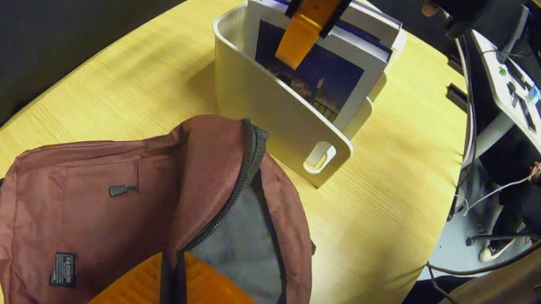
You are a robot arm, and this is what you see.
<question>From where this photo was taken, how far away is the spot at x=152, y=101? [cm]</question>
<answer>45.1</answer>
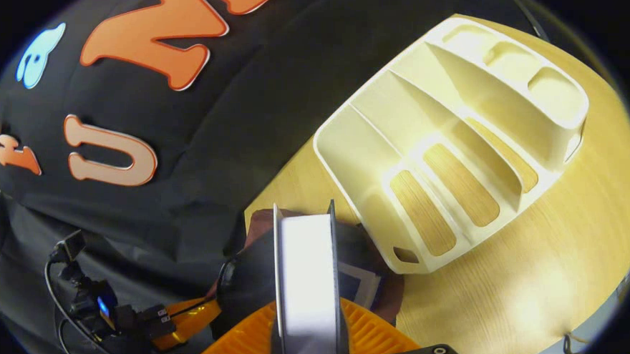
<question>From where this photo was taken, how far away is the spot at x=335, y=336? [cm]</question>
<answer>9.0</answer>
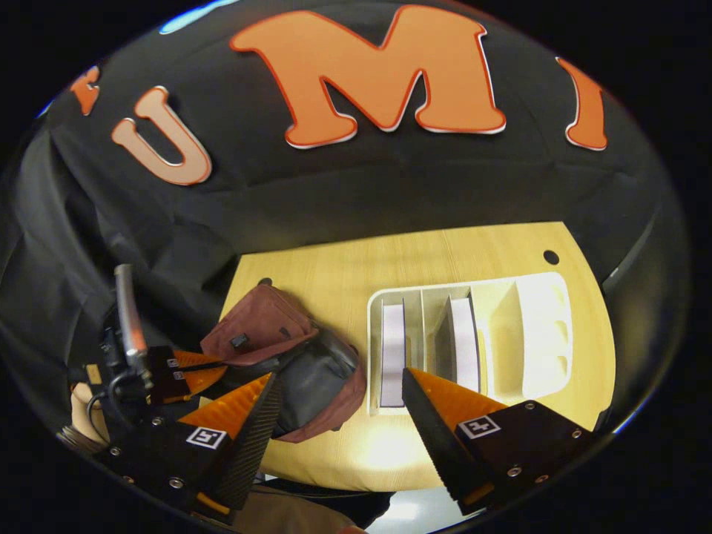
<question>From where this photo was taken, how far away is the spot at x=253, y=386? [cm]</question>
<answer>11.8</answer>
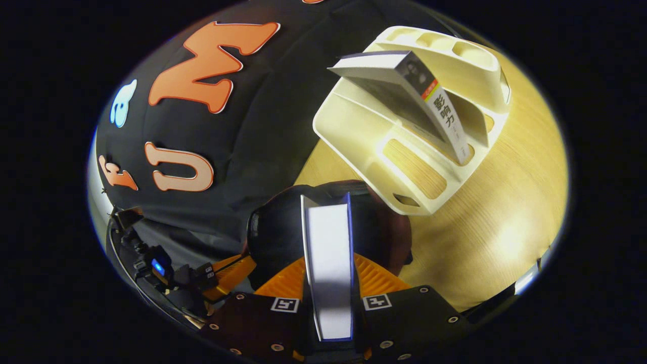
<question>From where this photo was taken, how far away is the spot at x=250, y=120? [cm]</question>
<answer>43.6</answer>
